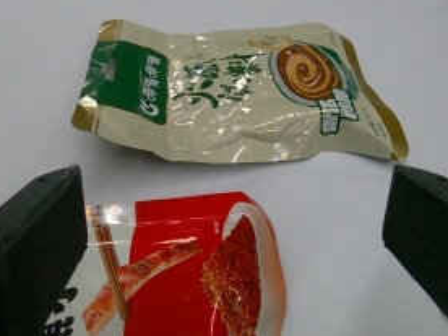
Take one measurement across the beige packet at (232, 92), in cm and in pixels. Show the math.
True size ≈ 17.4 cm
Endpoints: (84, 90), (376, 95)
Apparent size = √((376 − 84)² + (95 − 90)²) = 292 px
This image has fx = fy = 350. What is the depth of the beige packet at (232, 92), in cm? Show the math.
Distance = focal length × true size ÷ apparent size = 350 × 17.4 ÷ 292 = 20.9 cm
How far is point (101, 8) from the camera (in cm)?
28.7
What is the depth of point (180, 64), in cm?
23.7
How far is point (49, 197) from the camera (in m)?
0.080
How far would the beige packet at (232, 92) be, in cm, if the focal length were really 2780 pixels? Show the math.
Distance = focal length × true size ÷ apparent size = 2780 × 17.4 ÷ 292 = 165.7 cm
